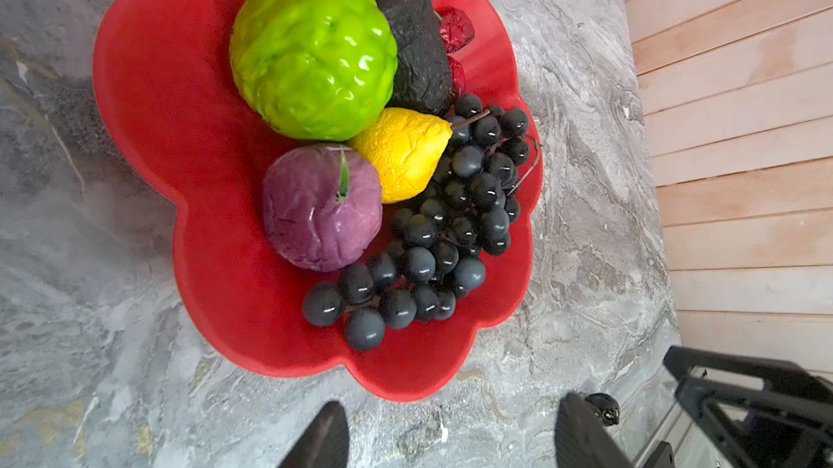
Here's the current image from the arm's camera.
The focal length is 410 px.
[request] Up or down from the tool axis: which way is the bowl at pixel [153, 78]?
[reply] Up.
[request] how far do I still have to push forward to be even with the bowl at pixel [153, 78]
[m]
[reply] Approximately 0.092 m.
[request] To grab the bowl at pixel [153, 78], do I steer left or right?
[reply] Left.
